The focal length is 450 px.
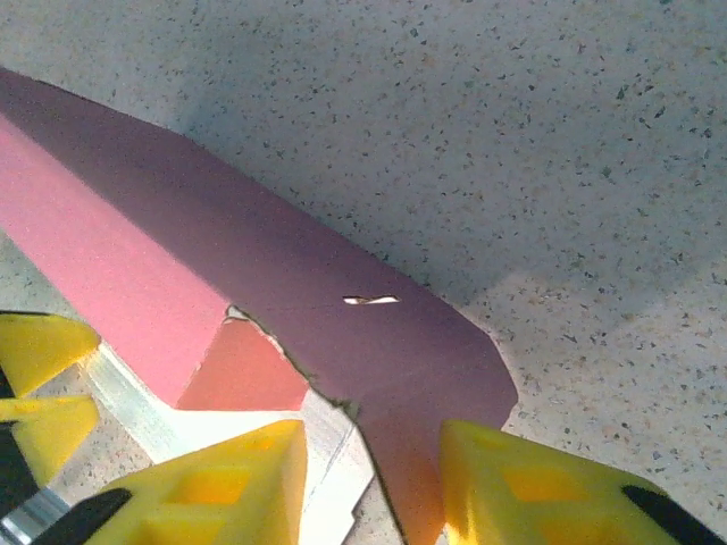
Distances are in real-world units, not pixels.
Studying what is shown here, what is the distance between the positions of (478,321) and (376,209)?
7.3cm

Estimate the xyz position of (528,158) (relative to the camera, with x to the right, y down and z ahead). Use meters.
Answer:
(0.070, -0.051, 0.190)

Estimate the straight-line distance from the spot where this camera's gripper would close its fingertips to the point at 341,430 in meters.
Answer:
0.140

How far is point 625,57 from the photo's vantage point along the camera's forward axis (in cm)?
17.5

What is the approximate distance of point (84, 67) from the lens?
326 millimetres

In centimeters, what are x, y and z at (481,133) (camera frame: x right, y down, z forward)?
(5.2, -6.4, 19.9)

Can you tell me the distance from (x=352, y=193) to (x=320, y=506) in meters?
0.163

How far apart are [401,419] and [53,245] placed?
9.8 cm

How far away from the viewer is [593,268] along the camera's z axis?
17.8cm

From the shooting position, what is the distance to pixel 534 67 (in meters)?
0.190

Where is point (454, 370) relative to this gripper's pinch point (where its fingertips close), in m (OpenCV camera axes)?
(0.023, -0.009, 0.029)

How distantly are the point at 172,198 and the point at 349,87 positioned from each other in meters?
0.129

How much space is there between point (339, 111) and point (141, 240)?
0.156m

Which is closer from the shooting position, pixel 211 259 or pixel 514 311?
pixel 211 259

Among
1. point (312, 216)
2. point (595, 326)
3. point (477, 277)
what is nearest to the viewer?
point (595, 326)

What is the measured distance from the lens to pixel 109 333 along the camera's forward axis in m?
0.103

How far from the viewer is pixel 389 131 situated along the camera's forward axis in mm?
218

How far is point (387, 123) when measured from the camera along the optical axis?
219 millimetres

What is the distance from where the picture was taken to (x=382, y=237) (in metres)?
0.219

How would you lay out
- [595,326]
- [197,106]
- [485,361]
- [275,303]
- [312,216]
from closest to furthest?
[275,303], [485,361], [595,326], [312,216], [197,106]

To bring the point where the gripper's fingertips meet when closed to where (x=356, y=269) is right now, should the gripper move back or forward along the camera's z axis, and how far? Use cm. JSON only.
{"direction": "forward", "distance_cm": 7.4}

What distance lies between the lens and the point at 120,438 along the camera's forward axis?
29.9 cm

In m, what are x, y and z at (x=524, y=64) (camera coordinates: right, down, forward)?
(0.069, -0.093, 0.192)

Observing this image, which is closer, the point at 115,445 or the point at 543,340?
the point at 543,340

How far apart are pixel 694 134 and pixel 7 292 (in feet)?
1.536

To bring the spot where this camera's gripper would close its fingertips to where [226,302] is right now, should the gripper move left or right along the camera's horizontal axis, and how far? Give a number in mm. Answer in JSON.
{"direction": "left", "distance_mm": 30}

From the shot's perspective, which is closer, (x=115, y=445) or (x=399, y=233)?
(x=399, y=233)
